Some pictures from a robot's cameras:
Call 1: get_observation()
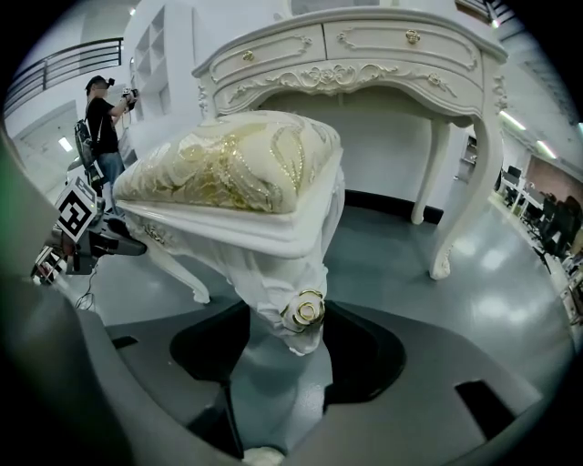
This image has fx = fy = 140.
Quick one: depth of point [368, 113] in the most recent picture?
13.7 inches
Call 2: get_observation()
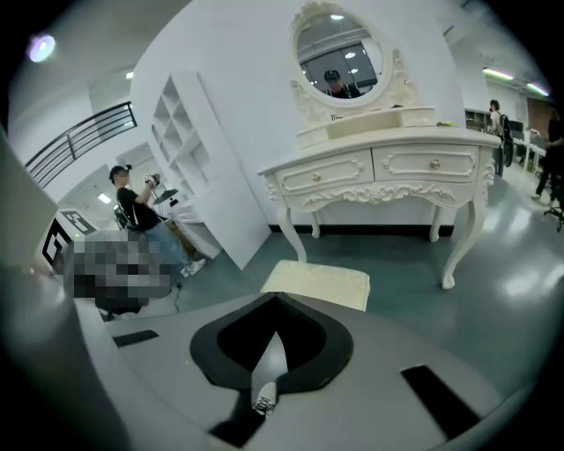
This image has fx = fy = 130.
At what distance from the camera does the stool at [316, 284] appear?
15.3 inches
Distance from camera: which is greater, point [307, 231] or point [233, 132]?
point [307, 231]
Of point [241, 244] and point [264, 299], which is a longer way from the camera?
point [241, 244]
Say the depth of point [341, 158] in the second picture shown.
15.4 inches
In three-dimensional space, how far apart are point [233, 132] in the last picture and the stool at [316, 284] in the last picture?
47.0 inches
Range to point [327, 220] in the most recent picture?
41.5 inches
